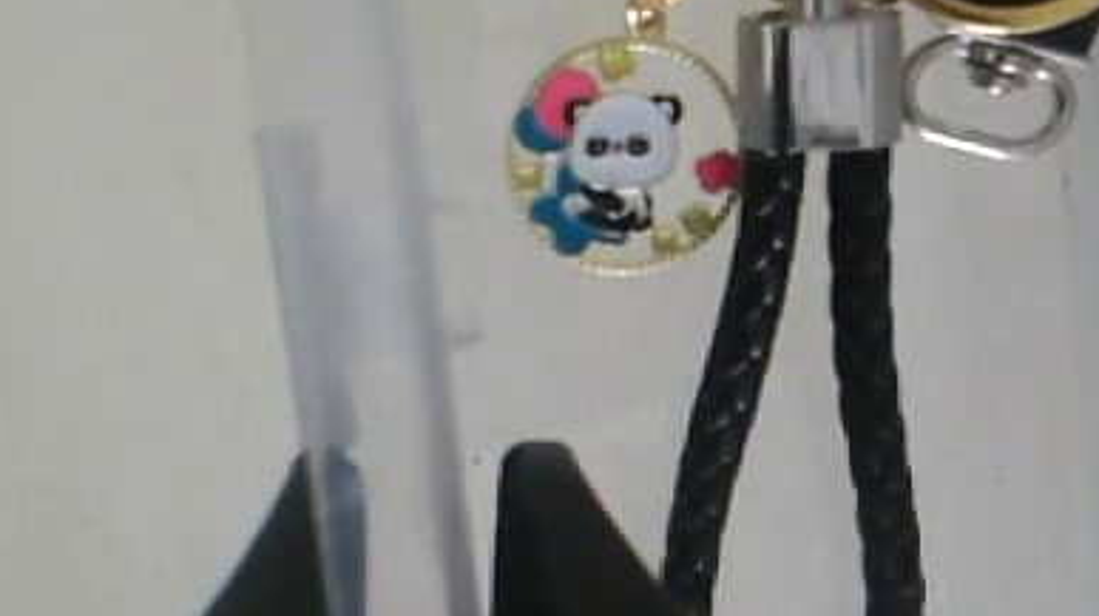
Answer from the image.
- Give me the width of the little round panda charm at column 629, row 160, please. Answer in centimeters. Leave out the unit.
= 2
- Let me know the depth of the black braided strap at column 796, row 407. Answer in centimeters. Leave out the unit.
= 24
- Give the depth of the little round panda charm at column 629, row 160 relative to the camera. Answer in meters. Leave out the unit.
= 0.14
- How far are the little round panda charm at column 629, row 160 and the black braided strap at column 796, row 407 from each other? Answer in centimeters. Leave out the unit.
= 11
